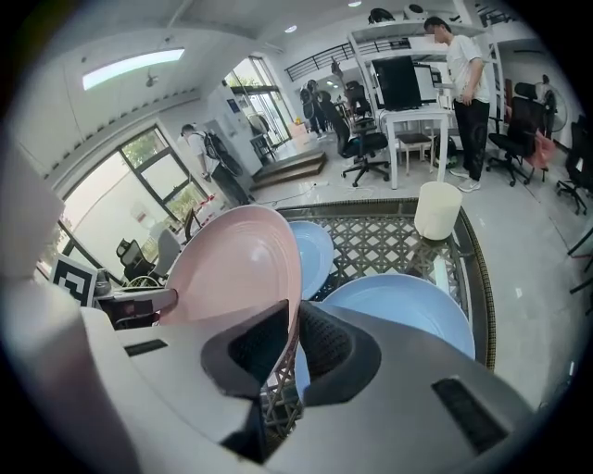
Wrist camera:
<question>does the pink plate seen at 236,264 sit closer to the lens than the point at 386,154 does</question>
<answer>yep</answer>
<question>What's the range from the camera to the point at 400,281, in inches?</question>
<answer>Roughly 7.3 in.</answer>
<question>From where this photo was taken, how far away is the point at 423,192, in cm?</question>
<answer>The depth is 20.4 cm.</answer>
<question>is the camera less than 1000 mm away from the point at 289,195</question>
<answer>nope</answer>
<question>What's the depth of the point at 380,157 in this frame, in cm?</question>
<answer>Somewhere near 165.1 cm.</answer>
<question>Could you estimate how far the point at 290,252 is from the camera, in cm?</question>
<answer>Roughly 13.6 cm from the viewpoint.</answer>
